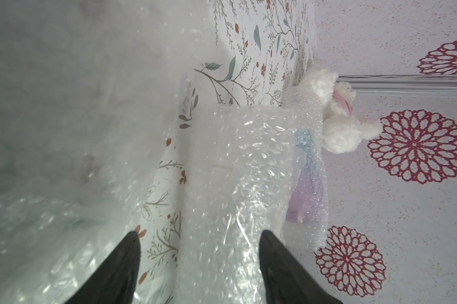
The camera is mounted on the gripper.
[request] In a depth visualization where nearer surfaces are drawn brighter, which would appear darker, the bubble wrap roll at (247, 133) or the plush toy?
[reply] The plush toy.
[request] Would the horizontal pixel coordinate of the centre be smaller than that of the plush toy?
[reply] Yes.
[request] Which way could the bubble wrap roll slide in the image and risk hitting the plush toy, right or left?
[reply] Right.
